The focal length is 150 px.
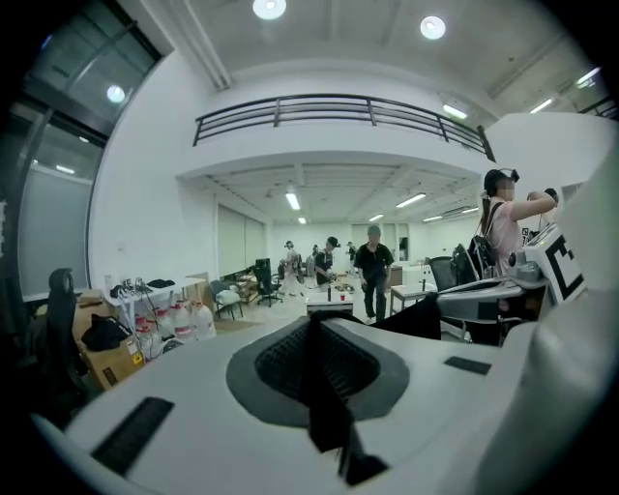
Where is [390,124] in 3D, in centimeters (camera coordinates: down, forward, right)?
(-194.3, 180.1, 127.4)

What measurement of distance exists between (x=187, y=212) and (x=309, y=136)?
230.8cm

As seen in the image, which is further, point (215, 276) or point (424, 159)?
point (215, 276)

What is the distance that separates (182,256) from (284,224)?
3.765 m

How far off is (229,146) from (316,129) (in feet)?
4.068

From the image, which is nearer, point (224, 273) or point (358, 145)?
point (358, 145)

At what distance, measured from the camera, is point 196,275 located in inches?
88.56

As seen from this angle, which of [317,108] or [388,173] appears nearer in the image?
[317,108]

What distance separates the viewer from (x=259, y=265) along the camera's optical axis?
3.313 m

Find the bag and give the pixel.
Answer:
(427, 317)

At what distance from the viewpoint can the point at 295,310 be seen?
3022 millimetres

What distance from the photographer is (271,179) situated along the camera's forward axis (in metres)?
2.833

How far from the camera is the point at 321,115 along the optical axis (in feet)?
5.915

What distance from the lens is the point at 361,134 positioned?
5.396 feet

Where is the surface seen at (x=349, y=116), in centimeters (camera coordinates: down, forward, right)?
(-196.5, 179.0, 58.7)

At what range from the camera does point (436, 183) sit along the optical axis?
2750 mm

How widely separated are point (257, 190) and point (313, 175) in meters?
1.488

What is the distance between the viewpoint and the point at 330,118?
70.86 inches
